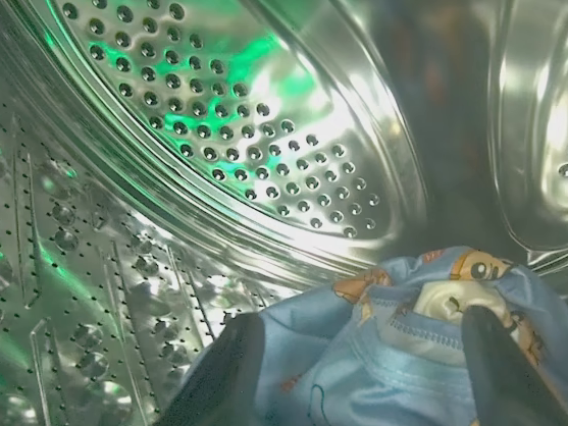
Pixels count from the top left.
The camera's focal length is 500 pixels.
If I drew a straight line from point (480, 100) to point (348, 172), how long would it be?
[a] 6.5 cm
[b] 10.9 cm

[b] 10.9 cm

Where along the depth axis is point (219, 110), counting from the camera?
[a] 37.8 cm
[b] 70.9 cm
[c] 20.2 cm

[a] 37.8 cm

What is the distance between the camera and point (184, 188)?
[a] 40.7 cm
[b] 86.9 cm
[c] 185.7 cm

[a] 40.7 cm

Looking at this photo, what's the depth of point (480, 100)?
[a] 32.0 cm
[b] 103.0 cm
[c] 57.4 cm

[a] 32.0 cm

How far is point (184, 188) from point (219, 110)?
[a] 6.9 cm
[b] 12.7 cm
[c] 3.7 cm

[a] 6.9 cm

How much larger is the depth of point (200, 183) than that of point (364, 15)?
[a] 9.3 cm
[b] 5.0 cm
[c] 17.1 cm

[a] 9.3 cm

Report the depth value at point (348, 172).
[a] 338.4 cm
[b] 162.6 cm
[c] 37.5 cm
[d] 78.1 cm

[c] 37.5 cm

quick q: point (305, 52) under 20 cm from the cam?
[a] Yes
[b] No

[b] No

